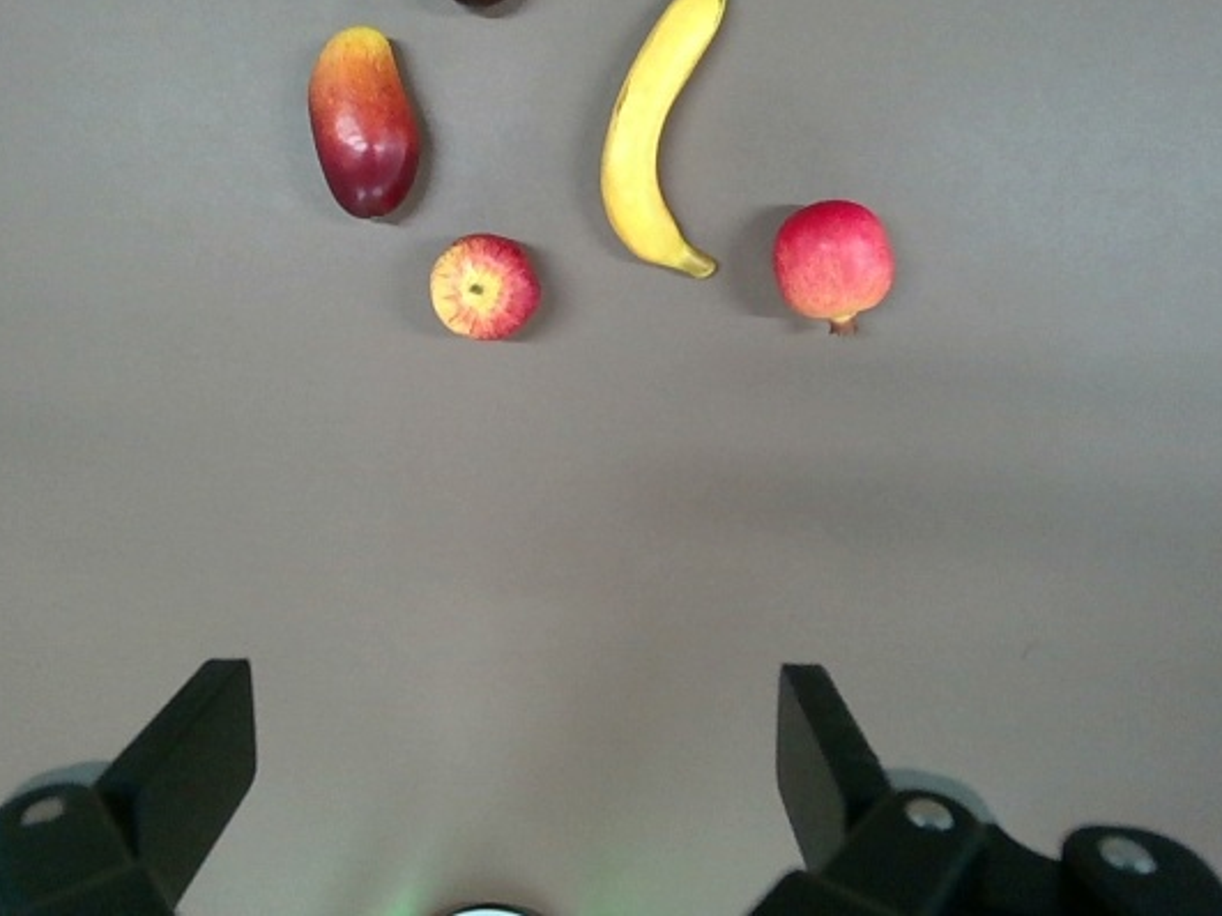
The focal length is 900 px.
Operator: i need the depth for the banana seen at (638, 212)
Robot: about 587mm
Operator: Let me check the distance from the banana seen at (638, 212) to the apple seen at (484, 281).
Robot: about 111mm
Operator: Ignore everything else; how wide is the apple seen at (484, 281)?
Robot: about 70mm
